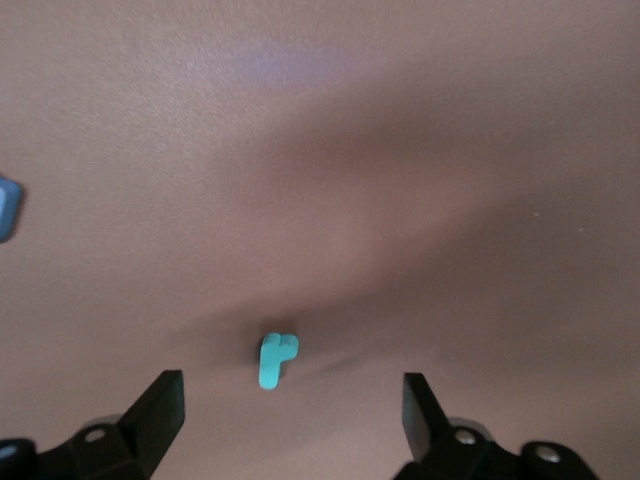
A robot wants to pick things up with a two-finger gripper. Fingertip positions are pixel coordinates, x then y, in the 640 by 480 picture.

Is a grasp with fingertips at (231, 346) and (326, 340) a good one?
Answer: Yes

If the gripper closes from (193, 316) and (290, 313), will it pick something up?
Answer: No

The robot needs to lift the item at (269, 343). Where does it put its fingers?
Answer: [[276, 406], [279, 303]]

